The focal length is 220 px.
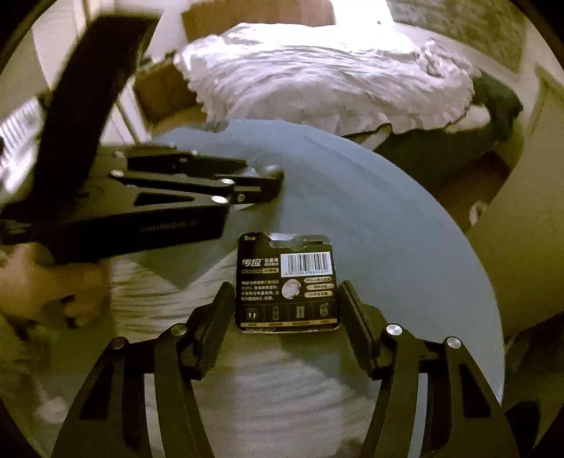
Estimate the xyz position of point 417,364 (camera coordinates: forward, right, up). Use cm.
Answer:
(5.3, 4.5, -4.3)

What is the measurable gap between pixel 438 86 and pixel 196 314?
2.904ft

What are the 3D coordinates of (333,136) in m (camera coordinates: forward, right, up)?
(0.200, 0.050, 0.099)

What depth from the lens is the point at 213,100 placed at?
74.0 centimetres

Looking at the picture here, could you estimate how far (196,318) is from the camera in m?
0.084

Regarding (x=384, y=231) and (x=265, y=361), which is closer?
(x=265, y=361)

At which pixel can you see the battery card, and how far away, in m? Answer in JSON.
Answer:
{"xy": [287, 282], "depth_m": 0.121}

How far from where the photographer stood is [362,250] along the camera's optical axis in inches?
5.35

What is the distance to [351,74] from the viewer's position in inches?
16.97

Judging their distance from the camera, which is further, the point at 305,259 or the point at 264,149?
the point at 264,149

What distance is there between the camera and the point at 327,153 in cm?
18.7

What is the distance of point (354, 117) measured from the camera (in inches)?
16.32

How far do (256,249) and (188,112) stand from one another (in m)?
1.905

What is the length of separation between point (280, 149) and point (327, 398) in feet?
0.657

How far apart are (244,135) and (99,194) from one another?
0.178 metres

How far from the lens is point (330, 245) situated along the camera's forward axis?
128 millimetres

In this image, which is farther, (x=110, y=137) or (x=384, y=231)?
(x=110, y=137)

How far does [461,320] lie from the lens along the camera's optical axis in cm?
9.9
